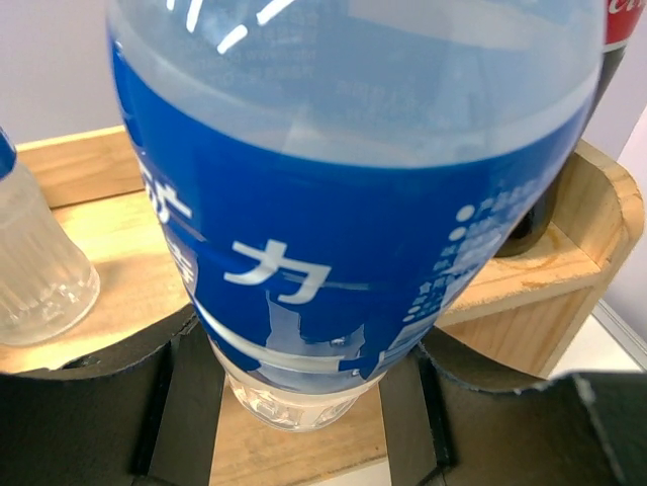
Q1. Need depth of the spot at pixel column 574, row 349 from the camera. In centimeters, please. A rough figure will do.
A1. 67 cm

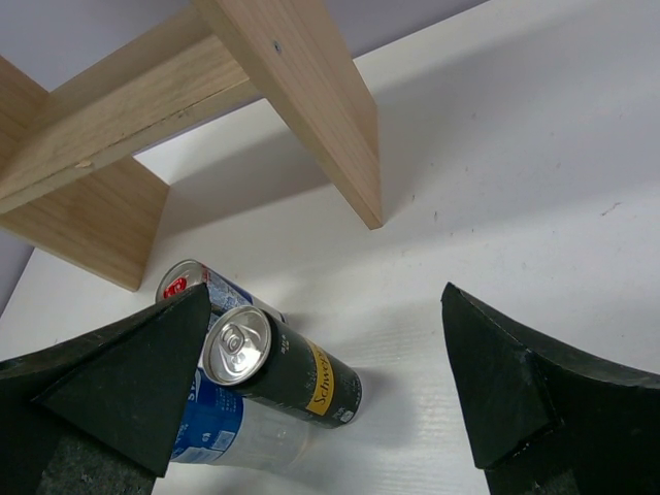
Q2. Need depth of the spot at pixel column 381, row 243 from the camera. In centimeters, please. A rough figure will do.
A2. 43 cm

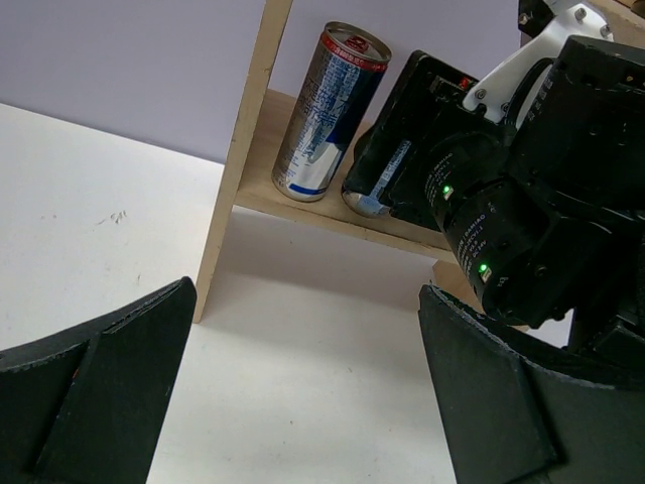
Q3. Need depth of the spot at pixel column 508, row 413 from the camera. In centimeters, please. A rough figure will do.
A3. 8 cm

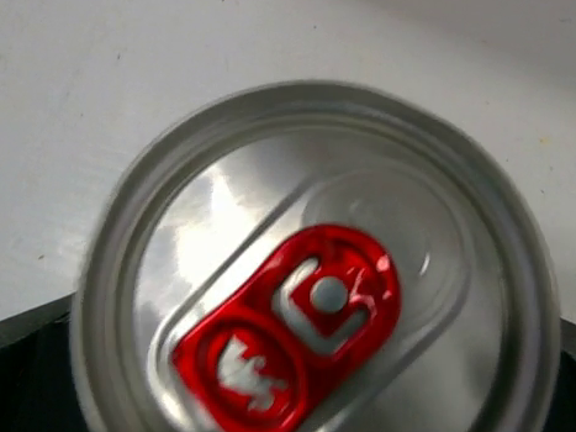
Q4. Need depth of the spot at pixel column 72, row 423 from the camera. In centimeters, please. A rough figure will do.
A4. 10 cm

